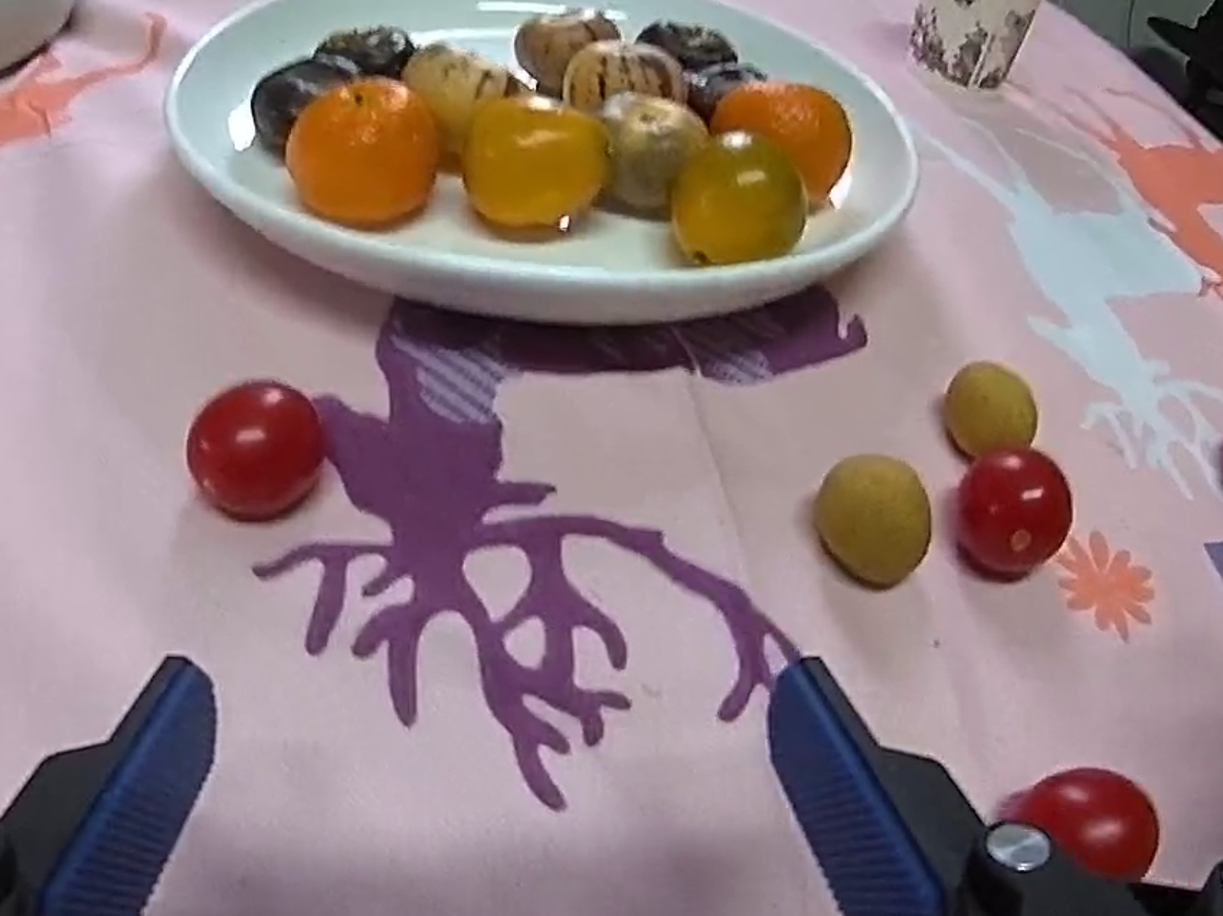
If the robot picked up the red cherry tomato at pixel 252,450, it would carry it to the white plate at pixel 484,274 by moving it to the right in the frame.
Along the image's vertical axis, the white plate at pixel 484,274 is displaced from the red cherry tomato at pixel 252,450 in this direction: up.
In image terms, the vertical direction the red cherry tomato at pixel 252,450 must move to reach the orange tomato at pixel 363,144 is up.
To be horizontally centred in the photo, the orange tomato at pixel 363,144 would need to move right.
